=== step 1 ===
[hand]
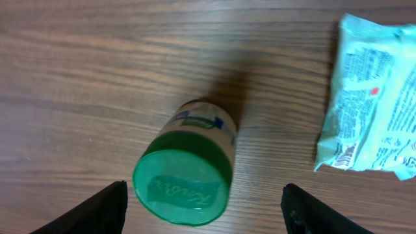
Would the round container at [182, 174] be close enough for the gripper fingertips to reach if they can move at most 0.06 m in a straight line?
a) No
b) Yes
b
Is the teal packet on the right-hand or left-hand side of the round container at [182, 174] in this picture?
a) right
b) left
a
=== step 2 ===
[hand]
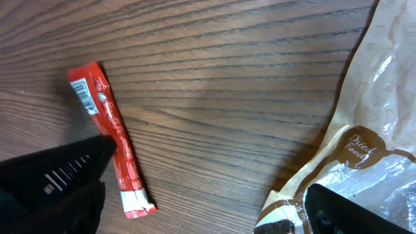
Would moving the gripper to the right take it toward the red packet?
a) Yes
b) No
b
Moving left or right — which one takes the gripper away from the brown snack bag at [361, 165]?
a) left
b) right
a
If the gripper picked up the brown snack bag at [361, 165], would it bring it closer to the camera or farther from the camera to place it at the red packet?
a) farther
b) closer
a
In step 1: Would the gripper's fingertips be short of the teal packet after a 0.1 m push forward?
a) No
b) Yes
a
